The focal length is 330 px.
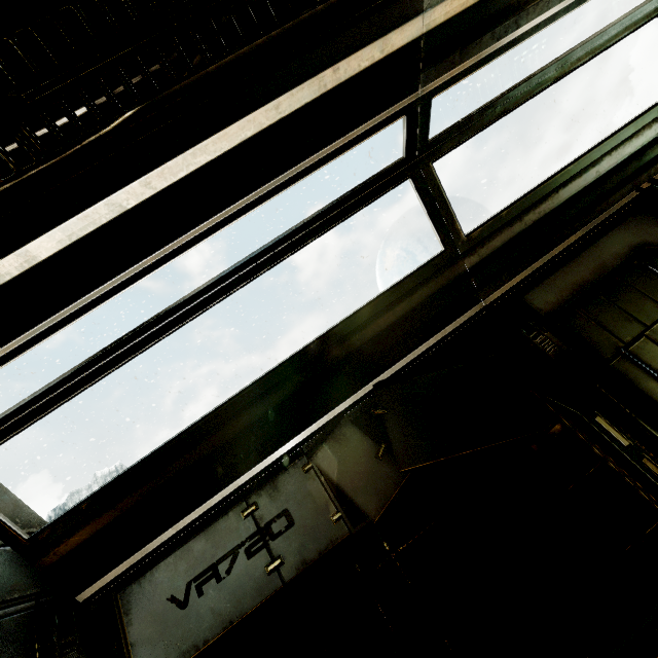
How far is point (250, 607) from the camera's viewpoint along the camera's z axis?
6.78 ft

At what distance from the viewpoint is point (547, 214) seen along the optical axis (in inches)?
104

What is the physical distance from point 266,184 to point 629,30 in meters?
3.15

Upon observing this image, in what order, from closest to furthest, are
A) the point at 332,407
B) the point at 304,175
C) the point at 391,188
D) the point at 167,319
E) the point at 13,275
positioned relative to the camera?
1. the point at 13,275
2. the point at 304,175
3. the point at 167,319
4. the point at 391,188
5. the point at 332,407

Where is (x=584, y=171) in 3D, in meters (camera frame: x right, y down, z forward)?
(2.06, -1.28, 2.66)

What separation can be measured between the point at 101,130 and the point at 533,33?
2.55 meters

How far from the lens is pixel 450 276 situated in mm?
2520

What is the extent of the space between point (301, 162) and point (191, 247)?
76 cm

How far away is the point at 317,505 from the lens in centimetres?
225

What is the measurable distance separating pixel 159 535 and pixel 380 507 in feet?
5.08

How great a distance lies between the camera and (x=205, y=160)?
152 cm

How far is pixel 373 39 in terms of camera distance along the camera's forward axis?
61.2 inches

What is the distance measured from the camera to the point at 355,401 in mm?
2498

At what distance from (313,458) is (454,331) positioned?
1461mm

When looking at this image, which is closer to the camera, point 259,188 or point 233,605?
point 259,188

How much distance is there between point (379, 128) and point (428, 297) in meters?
1.19

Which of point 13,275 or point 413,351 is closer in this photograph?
point 13,275

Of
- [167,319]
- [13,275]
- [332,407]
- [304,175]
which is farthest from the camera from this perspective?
[332,407]

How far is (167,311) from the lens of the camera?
201 centimetres

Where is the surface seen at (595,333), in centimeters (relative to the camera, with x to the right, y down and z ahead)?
(198, 3, 244)

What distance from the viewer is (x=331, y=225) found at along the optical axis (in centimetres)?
222

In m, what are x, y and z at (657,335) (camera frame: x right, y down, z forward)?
(2.35, 0.05, 2.35)

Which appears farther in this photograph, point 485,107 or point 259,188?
point 485,107
